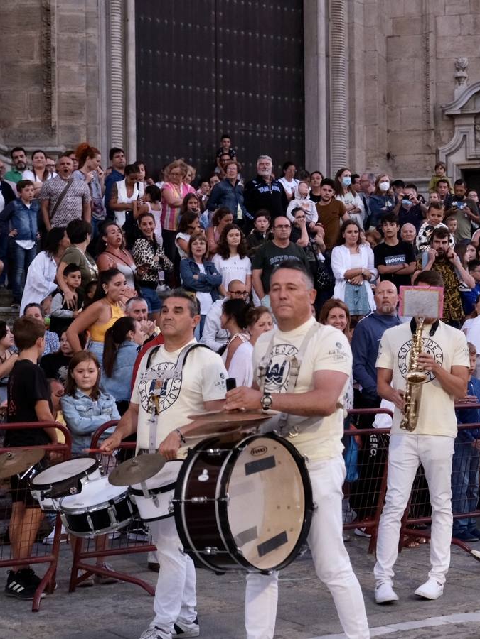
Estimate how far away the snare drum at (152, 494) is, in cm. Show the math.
Opposite edges: (166, 462), (166, 518)
Actual size ≈ 29.5 cm
Size in pixels = 518 − 462 = 56 px
Focal length ≈ 1330 px
Depth = focal length × actual size ÷ size in pixels = 1330 × 29.5 ÷ 56 = 700.6 cm
